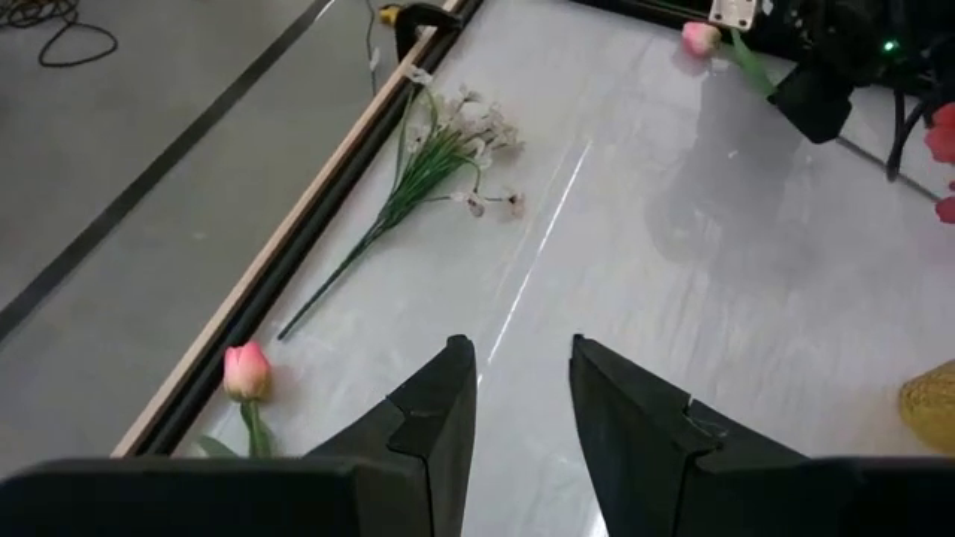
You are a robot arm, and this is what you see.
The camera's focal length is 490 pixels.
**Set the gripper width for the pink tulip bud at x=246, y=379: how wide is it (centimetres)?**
3 cm.

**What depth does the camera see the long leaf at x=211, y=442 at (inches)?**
14 in.

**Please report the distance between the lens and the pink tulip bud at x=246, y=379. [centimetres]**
36 cm.

